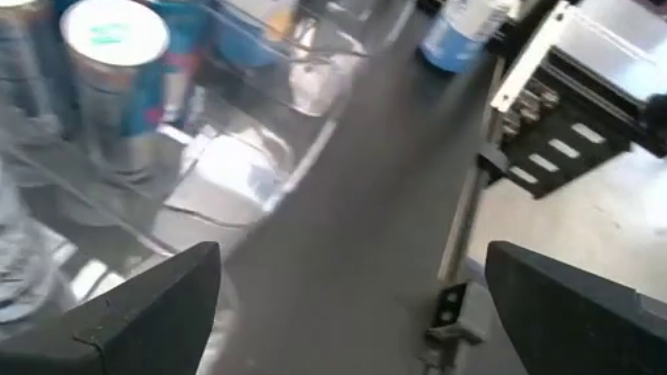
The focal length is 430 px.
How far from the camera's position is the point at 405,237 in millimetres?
411

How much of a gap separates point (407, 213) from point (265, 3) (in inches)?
9.30

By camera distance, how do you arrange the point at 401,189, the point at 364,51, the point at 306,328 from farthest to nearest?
the point at 364,51 → the point at 401,189 → the point at 306,328

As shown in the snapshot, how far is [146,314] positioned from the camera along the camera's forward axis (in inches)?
2.84

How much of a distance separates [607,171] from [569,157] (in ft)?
4.815

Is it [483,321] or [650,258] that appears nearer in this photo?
[483,321]

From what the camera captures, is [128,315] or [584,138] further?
[584,138]

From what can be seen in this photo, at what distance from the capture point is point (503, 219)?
5.038 feet

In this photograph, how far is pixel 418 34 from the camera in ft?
1.868

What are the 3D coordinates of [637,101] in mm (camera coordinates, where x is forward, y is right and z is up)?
(637, 442, 125)

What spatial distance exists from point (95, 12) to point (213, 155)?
162 millimetres

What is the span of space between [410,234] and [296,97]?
181mm

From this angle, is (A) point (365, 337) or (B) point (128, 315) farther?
(A) point (365, 337)

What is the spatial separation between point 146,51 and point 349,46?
12.36 inches

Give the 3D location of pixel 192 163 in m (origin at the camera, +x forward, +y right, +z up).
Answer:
(0.367, -0.124, 0.021)

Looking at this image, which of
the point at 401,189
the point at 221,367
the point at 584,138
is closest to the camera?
the point at 221,367

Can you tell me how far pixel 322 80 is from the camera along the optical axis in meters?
0.468

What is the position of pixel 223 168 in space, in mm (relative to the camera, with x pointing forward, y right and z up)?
(376, -98, 17)

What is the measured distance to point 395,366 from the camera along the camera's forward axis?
13.78 inches

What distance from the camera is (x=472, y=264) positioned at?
42.6 cm

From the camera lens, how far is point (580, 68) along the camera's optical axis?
62.5cm

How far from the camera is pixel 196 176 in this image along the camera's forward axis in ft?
1.191

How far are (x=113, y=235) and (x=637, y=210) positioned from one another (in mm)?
2094
